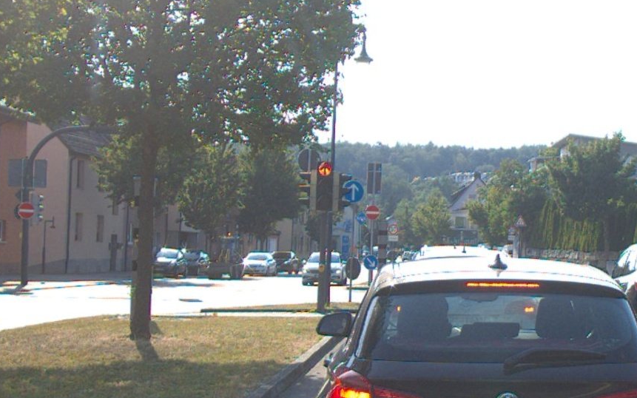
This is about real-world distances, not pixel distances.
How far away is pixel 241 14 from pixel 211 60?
656 millimetres

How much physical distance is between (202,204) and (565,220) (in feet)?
75.7

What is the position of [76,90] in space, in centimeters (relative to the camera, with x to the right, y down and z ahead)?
(-304, -130, 1562)

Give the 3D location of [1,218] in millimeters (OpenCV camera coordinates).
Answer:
(-13986, 861, 55058)

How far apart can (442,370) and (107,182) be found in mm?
64816

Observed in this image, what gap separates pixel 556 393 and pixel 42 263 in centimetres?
5993

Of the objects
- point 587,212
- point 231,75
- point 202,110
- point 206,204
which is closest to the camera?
point 202,110

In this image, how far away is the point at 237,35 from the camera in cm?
1794

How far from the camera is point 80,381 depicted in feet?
41.6

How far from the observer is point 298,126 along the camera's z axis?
1756 centimetres

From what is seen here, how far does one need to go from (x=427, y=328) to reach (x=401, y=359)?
458 millimetres

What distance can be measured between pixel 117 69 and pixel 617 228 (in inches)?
1974

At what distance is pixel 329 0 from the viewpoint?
645 inches

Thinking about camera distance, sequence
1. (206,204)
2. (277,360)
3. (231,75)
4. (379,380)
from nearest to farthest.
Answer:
(379,380), (277,360), (231,75), (206,204)

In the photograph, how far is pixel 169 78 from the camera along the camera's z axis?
1574cm

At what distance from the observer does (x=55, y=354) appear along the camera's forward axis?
51.6ft

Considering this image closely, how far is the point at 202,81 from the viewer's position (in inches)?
615

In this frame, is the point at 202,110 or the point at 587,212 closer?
the point at 202,110

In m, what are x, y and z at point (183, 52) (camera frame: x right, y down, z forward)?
(-1.64, -1.70, 15.01)

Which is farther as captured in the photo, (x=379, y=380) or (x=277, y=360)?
(x=277, y=360)

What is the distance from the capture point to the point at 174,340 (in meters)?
17.9

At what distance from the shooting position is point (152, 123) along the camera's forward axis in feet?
52.8

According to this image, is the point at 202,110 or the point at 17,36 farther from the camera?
the point at 202,110
